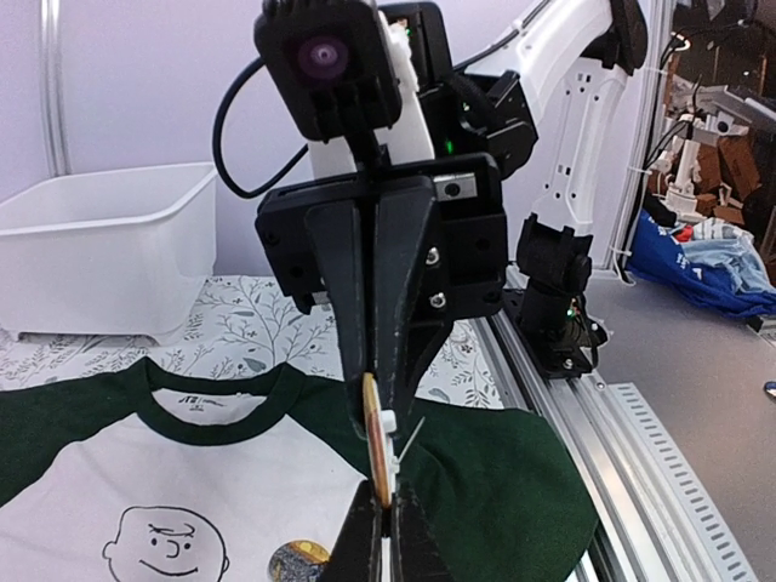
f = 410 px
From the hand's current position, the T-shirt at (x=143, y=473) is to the left.
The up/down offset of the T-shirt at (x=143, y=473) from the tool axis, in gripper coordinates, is 176 mm down.
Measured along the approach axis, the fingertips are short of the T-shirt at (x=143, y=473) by 127 mm.
